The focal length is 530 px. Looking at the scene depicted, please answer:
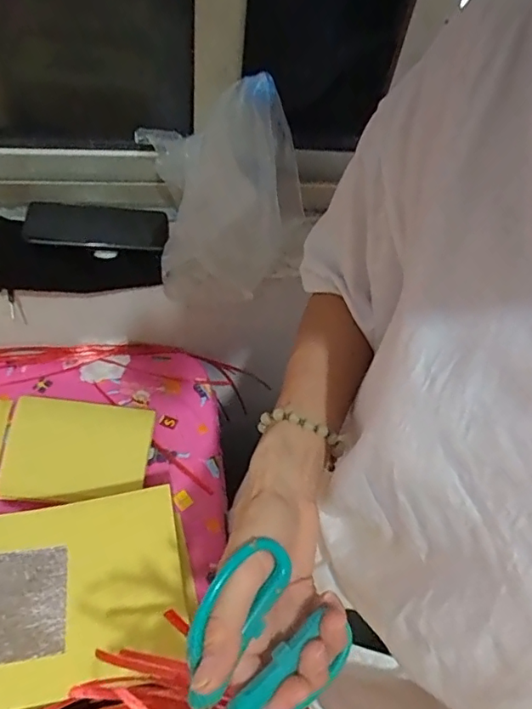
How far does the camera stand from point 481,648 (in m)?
0.254

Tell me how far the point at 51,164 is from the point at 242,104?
0.837 feet

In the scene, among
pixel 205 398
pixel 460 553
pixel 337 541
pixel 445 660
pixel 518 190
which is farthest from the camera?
pixel 205 398

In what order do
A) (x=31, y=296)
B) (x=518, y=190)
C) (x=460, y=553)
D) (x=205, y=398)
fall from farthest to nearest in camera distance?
1. (x=205, y=398)
2. (x=31, y=296)
3. (x=460, y=553)
4. (x=518, y=190)

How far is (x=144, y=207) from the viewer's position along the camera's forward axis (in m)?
0.679

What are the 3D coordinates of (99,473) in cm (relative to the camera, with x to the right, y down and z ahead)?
(-19.2, 13.8, 61.7)

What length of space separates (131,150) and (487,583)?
0.567 meters

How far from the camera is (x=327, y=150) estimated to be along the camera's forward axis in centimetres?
69.8

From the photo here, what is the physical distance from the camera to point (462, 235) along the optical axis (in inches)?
9.28

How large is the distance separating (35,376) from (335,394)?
18.50 inches

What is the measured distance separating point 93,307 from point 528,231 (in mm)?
552

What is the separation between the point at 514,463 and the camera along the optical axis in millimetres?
210

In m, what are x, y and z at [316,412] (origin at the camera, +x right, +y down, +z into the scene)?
(0.035, 0.040, 0.371)

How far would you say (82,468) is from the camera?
61.9cm

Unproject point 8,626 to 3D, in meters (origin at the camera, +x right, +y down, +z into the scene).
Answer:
(-0.221, 0.233, 0.458)

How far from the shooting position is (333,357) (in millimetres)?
401

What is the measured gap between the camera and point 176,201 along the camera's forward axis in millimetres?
687

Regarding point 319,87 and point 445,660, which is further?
point 319,87

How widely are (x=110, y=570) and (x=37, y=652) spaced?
8.2 cm

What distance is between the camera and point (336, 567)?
38.4 centimetres

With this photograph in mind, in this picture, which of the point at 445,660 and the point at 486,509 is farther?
the point at 445,660

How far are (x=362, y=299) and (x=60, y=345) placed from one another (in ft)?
1.530
